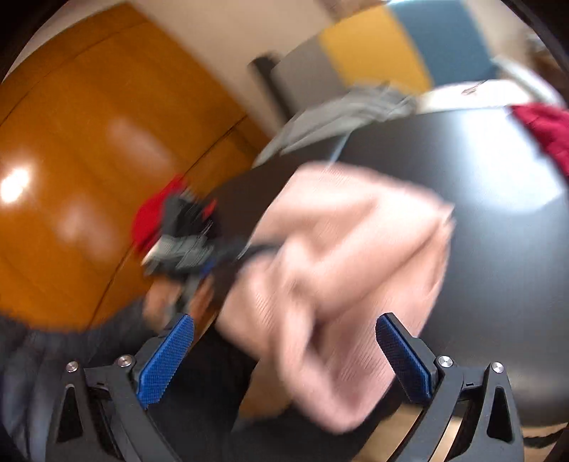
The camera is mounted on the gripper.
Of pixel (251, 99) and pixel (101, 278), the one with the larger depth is pixel (251, 99).
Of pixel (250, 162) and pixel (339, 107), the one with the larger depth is pixel (250, 162).
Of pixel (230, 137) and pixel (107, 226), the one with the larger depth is pixel (230, 137).
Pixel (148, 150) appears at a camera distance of 0.985 meters.
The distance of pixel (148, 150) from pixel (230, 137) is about 0.577 meters.
